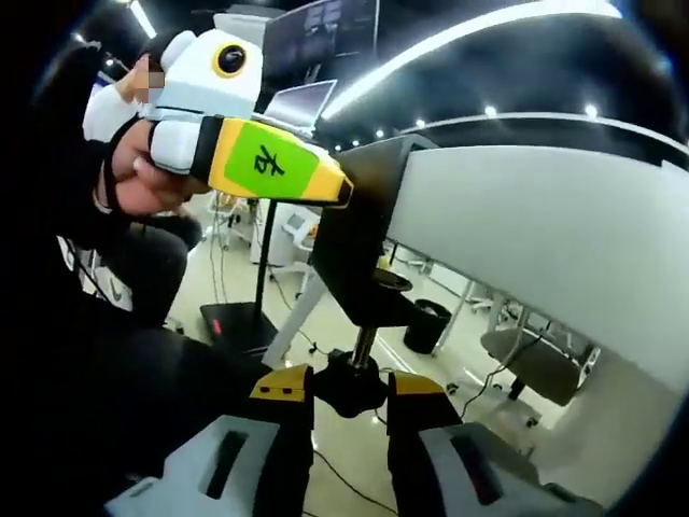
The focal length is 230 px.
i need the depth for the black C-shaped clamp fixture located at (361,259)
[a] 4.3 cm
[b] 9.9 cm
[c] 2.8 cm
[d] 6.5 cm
[d]
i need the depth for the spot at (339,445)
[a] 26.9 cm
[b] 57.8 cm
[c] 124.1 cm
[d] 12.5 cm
[b]
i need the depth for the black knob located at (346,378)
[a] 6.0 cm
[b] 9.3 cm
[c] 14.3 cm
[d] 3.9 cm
[b]
